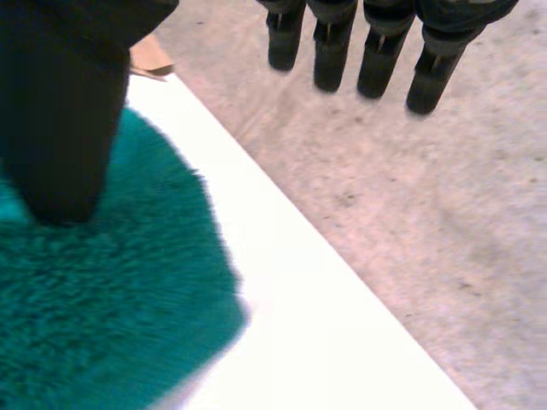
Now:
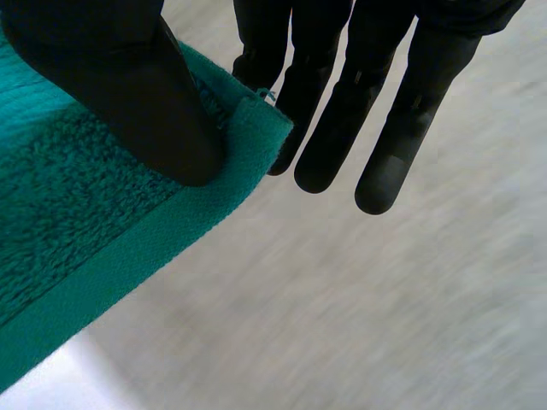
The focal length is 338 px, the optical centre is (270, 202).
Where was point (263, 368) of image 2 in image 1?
out of view
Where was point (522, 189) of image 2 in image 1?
out of view
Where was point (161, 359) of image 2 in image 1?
[477, 288]
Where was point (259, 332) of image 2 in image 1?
out of view
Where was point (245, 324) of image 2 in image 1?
out of view
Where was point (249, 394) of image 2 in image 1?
out of view
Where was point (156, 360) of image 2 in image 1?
[471, 289]
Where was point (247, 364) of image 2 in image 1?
out of view
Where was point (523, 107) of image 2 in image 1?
out of view
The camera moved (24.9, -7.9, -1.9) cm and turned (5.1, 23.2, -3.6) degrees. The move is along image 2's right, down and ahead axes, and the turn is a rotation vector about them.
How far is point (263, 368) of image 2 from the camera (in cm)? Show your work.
In image 1: out of view, so can't triangulate
Depth ≈ 53.2 cm
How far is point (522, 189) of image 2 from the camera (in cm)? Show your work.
In image 1: out of view, so can't triangulate
Depth ≈ 48.7 cm
